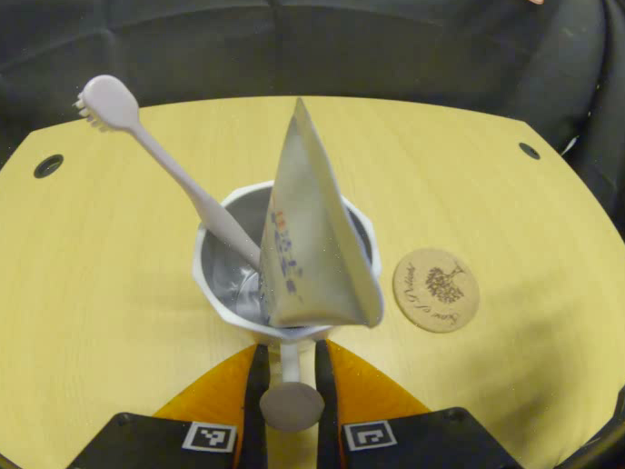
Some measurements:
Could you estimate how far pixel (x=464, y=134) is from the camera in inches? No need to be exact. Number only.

17

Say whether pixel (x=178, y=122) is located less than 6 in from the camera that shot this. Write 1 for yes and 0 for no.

0

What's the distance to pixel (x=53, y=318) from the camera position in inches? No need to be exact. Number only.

7

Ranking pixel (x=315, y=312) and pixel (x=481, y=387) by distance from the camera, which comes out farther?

pixel (x=481, y=387)

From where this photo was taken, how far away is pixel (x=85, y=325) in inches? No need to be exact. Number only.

7

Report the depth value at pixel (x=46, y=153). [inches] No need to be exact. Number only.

12

